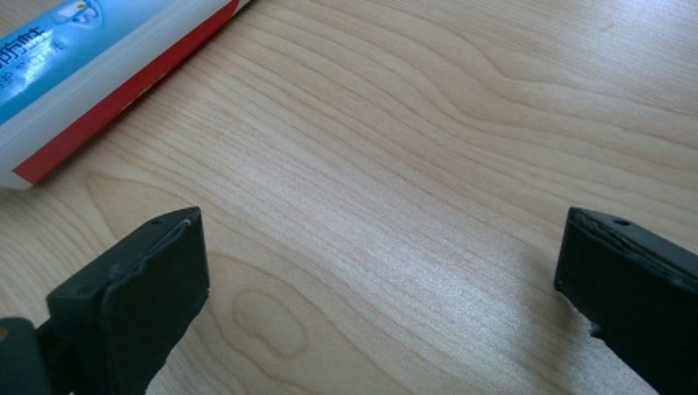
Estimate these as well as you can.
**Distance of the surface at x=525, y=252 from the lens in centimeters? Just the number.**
10.5

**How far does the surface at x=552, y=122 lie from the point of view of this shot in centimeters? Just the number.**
12.5

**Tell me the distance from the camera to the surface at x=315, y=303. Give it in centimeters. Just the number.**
10.3

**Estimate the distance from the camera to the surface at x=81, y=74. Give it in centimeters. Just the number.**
11.9

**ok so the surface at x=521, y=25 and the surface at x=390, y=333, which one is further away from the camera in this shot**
surface at x=521, y=25

